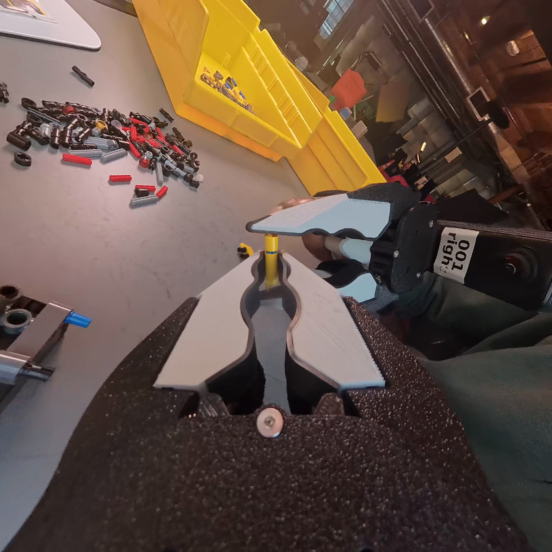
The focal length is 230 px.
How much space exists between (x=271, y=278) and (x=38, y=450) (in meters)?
0.125

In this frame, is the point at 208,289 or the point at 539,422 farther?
the point at 539,422

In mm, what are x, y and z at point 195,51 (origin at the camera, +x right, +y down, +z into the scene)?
(-82, -227, 235)

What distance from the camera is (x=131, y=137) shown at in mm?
206

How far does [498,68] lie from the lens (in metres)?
3.964

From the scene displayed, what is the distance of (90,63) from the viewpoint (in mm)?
228

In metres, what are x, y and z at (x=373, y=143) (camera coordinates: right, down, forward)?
(1.749, -2.370, 4.137)

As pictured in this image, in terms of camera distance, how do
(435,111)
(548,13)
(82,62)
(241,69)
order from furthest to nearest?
1. (435,111)
2. (548,13)
3. (241,69)
4. (82,62)

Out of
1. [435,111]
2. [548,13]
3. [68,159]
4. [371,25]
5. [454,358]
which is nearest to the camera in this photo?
[68,159]

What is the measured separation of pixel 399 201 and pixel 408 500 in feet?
0.546

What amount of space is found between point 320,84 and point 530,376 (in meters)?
4.875

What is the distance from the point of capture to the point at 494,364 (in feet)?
0.774

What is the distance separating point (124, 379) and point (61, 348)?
81 millimetres

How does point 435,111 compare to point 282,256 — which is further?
point 435,111

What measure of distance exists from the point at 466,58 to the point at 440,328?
6.308 m

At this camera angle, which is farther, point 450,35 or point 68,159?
point 450,35

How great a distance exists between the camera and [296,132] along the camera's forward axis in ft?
1.311

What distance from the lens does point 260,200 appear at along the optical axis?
32.0 cm

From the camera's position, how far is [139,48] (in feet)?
0.992

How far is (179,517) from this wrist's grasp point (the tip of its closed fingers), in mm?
127

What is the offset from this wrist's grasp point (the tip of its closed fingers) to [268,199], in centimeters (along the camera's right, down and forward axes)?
(-1.1, -9.8, 18.6)

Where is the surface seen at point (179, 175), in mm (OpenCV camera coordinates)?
(-97, -101, 235)

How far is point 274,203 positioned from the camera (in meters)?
0.343

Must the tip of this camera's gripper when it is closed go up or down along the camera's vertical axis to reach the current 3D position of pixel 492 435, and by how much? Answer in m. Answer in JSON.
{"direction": "down", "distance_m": 0.153}

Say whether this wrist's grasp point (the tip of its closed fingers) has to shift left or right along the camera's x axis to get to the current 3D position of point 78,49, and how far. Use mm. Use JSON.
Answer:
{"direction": "left", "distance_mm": 193}

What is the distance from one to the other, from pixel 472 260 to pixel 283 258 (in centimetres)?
14.0

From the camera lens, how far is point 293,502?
41 millimetres
